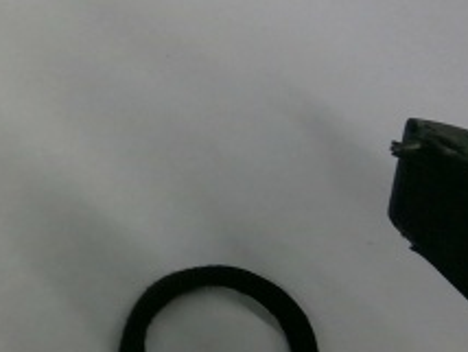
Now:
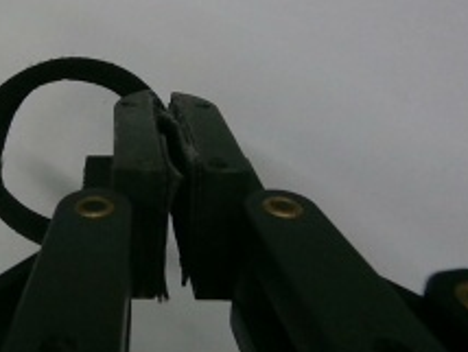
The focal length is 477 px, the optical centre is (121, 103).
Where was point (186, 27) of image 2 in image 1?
out of view
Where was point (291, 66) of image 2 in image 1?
[372, 42]
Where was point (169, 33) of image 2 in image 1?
out of view
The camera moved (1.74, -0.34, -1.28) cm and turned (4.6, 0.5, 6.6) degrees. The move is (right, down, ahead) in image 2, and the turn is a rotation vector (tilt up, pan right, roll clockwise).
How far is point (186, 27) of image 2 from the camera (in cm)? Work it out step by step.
Match in image 1: out of view, so can't triangulate
Depth ≈ 17.4 cm
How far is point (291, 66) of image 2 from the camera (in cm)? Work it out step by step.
Match in image 1: (372, 42)
Lens distortion: small
Corrected for the turn = (372, 42) rotated by (-4.6, -0.5, -6.6) degrees = (358, 53)
Shift in x = 358 - 291 = 67 px
Pixels from centre = 358 - 121 = 237 px
Depth = (focal length * move right - pixels from centre * move ahead) / shift = (477 * 1.74 - 237 * (-1.28)) / 67 = (829.98 - (-303.36)) / 67 = 1133.34 / 67 = 16.9 cm
